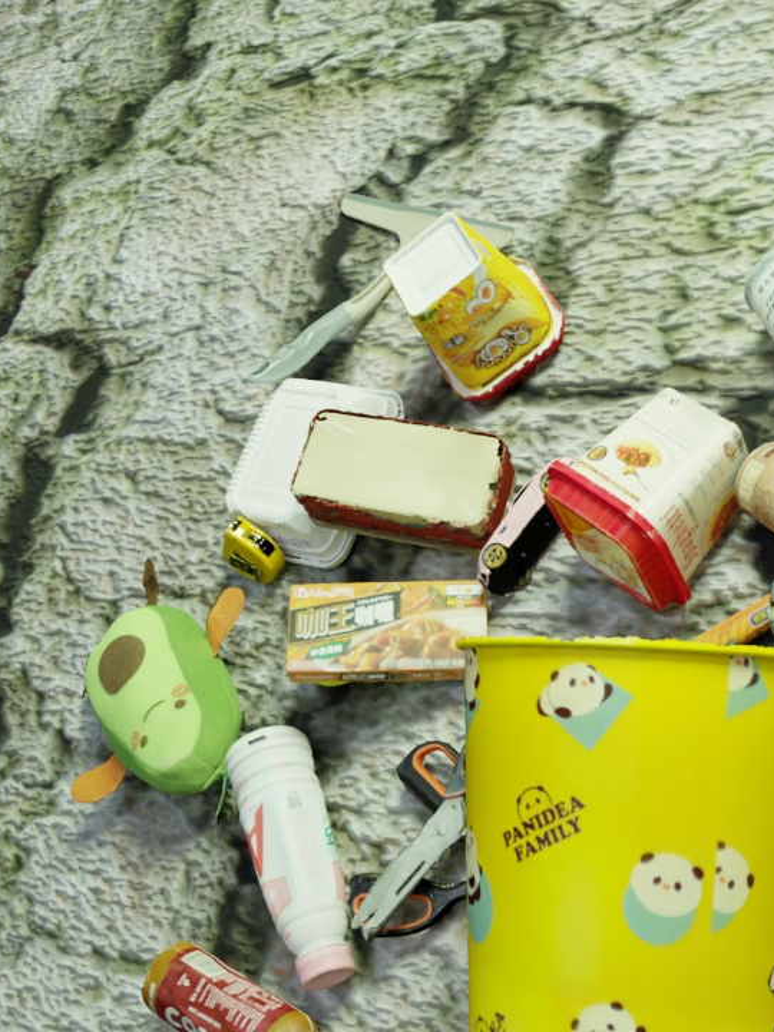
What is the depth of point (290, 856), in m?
0.964
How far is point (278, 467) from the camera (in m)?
1.139
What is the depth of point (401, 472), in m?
1.018
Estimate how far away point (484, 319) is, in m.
1.047
